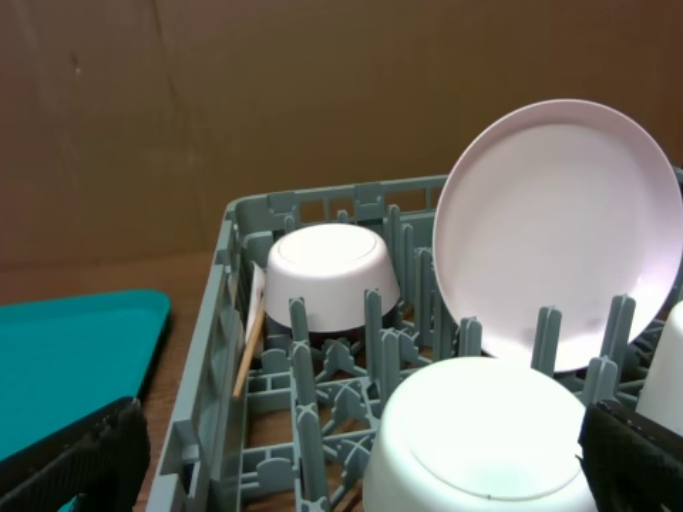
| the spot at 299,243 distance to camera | 15.2 inches |
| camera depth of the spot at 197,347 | 10.2 inches |
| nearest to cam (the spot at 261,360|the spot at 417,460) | The spot at 417,460 |
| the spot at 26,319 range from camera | 19.6 inches |
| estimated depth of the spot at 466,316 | 12.1 inches |
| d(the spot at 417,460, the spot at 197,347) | 5.4 inches |
